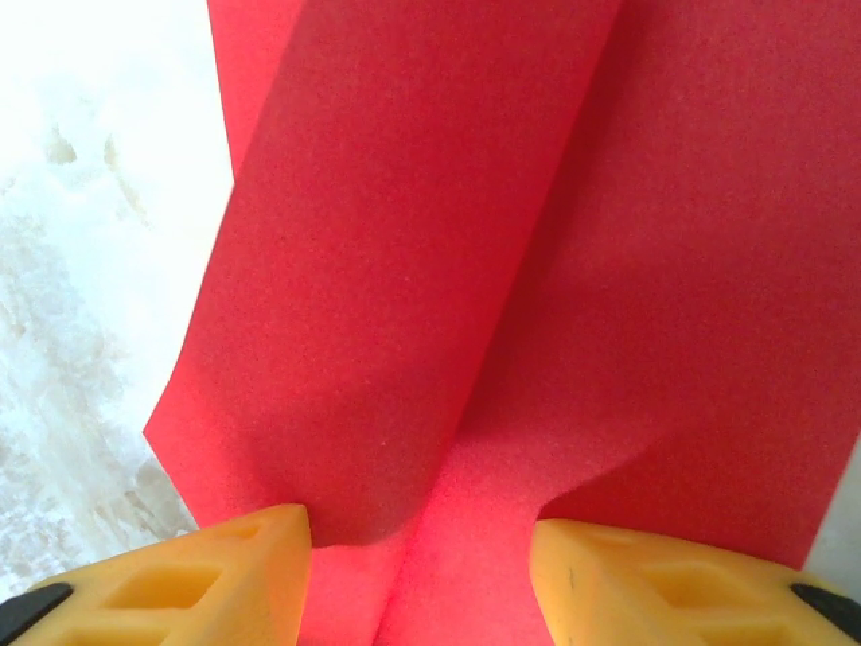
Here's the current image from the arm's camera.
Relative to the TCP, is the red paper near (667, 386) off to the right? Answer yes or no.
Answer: yes
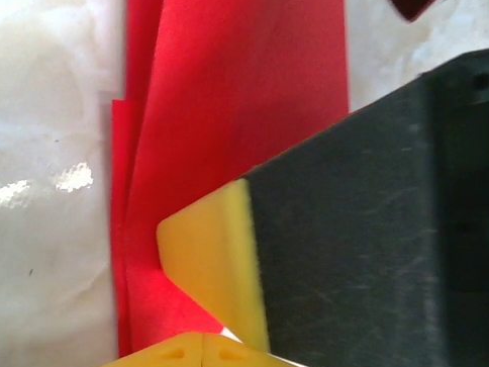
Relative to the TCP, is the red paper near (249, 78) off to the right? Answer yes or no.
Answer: yes
